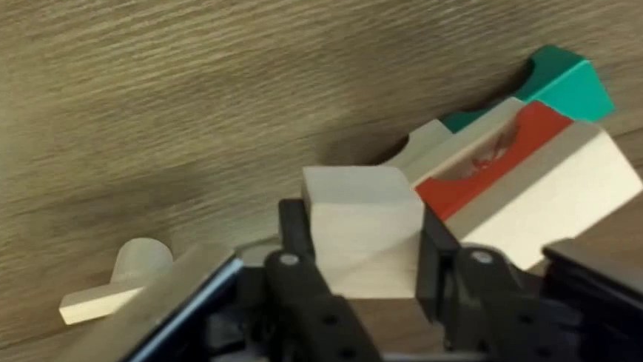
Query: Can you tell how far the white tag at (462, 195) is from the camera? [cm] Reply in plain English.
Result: I can't tell, because I don't see any white tag.
Query: At which pixel can you see a wooden block, and how far away, in cm?
Result: (364, 232), 14.7 cm
